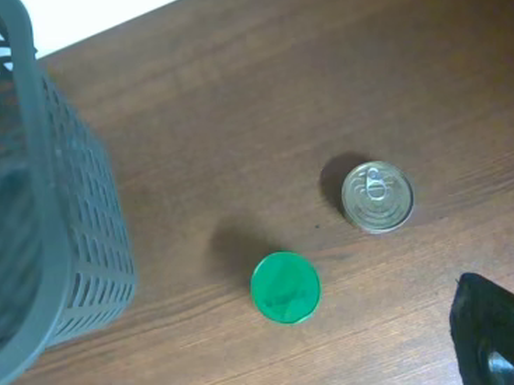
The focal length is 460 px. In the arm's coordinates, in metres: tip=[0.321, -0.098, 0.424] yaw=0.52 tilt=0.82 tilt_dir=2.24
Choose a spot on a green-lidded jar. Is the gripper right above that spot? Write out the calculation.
Green-lidded jar: pixel (285, 277)
Spot straight below the gripper: (281, 311)
Error right in the picture ≈ 0.004 m
Error up in the picture ≈ 0.029 m
Picture right, in the arm's axes = (cos(yaw), sin(yaw)) = (cos(0.52), sin(0.52)) = (0.868, 0.497)
Picture up, in the arm's axes = (-sin(yaw), cos(yaw)) = (-0.497, 0.868)
Move = error right × picture right + error up × picture up = 0.004 × (0.868, 0.497) + 0.029 × (-0.497, 0.868) = (-0.011, 0.027) m
Goal = tip + move = (0.321, -0.098) + (-0.011, 0.027) = (0.310, -0.071) m
Distance to move = √((-0.011)² + 0.027²) = 0.029 m
Lined up (within 0.02 m)? 0.029 ≥ 0.02, so no
